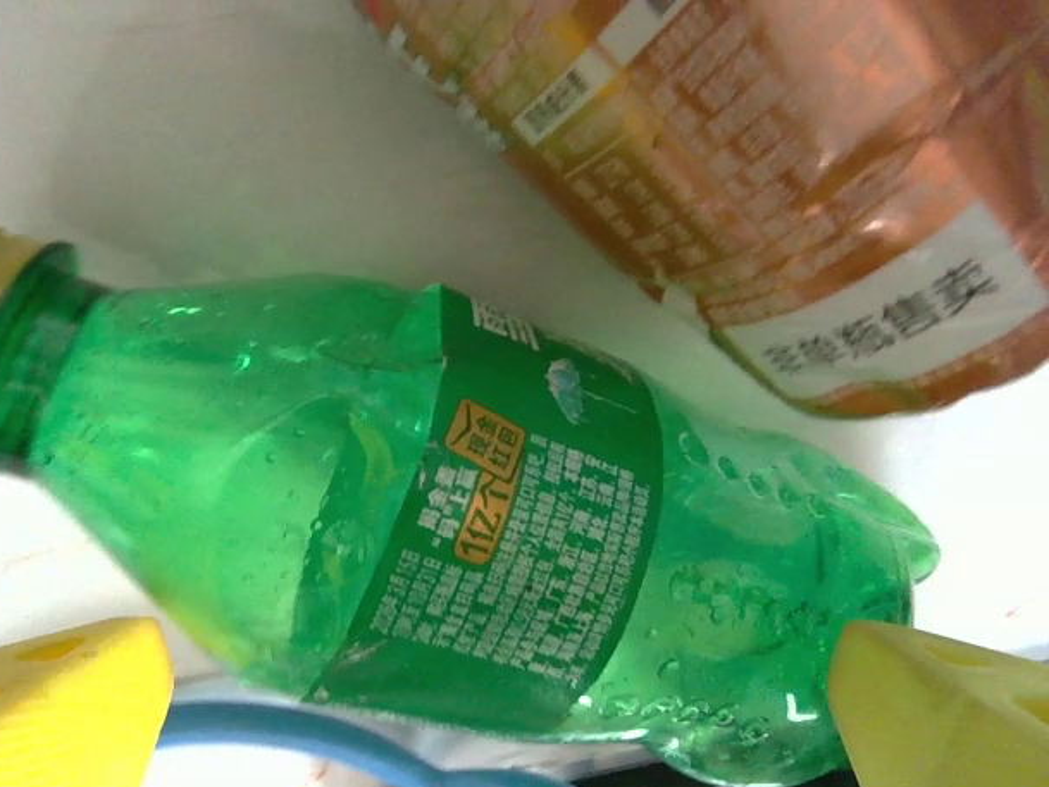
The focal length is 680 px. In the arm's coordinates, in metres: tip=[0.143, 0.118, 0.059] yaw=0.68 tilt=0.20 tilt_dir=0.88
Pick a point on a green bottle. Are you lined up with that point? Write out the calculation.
Green bottle: pixel (464, 551)
Where the gripper would land: (504, 655)
Error right in the picture ≈ -0.008 m
Error up in the picture ≈ 0.025 m
Picture right, in the arm's axes = (cos(yaw), sin(yaw)) = (cos(0.68), sin(0.68)) = (0.778, 0.629)
Picture up, in the arm's axes = (-sin(yaw), cos(yaw)) = (-0.629, 0.778)
Move = error right * picture right + error up * picture up = -0.008 * (0.778, 0.629) + 0.025 * (-0.629, 0.778) = (-0.022, 0.014) m
Goal = tip + move = (0.143, 0.118) + (-0.022, 0.014) = (0.121, 0.132) m
Length of the move = sqrt((-0.022)^2 + 0.014^2) = 0.026 m
Lined up (within 0.02 m)? 0.026 >= 0.02, so no
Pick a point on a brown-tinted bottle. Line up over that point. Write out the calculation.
Brown-tinted bottle: pixel (808, 173)
Where the gripper would land: (504, 655)
Error right in the picture ≈ 0.024 m
Error up in the picture ≈ 0.064 m
Picture right, in the arm's axes = (cos(yaw), sin(yaw)) = (cos(0.68), sin(0.68)) = (0.778, 0.629)
Picture up, in the arm's axes = (-sin(yaw), cos(yaw)) = (-0.629, 0.778)
Move = error right * picture right + error up * picture up = 0.024 * (0.778, 0.629) + 0.064 * (-0.629, 0.778) = (-0.022, 0.065) m
Goal = tip + move = (0.143, 0.118) + (-0.022, 0.065) = (0.121, 0.183) m
Length of the move = sqrt((-0.022)^2 + 0.065^2) = 0.069 m
Lined up already (within 0.02 m)? 0.069 >= 0.02, so no
